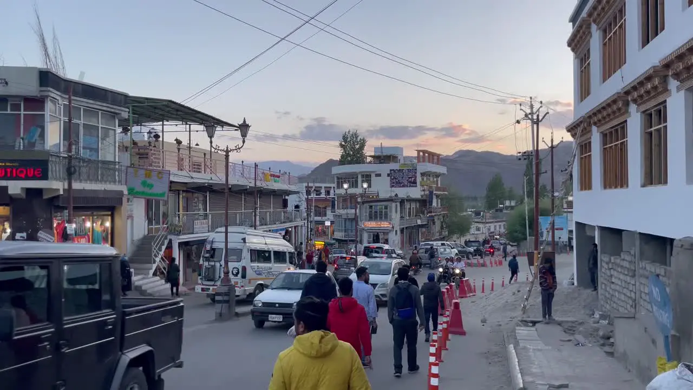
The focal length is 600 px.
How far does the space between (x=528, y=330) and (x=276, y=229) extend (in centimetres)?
3393

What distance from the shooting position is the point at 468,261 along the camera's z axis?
182 ft

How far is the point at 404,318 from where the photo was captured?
10359 millimetres

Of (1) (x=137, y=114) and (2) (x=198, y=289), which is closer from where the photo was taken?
(2) (x=198, y=289)

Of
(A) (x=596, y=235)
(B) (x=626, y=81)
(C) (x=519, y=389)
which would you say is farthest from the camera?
(A) (x=596, y=235)

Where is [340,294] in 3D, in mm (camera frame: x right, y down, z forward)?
(-88, 1398, 8453)

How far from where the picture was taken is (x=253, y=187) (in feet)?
144

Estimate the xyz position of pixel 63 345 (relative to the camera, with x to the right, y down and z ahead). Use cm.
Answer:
(-268, 142, 569)

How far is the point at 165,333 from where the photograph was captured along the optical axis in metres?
7.81

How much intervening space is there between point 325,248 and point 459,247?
22.8 meters

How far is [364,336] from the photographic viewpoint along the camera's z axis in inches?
321

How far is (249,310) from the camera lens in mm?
20703

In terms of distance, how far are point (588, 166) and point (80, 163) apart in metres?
19.1

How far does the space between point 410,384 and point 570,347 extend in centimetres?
503

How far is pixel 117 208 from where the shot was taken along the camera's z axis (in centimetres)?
2700

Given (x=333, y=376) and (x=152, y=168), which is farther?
(x=152, y=168)

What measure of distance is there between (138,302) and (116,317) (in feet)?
5.26

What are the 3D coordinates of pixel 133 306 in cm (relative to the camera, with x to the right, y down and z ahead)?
(-283, 148, 798)

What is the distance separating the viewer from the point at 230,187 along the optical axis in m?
39.9

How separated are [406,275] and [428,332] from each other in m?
4.34

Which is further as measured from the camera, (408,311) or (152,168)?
(152,168)

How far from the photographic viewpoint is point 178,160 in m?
32.9

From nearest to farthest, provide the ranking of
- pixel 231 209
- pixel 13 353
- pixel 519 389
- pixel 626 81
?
pixel 13 353
pixel 519 389
pixel 626 81
pixel 231 209
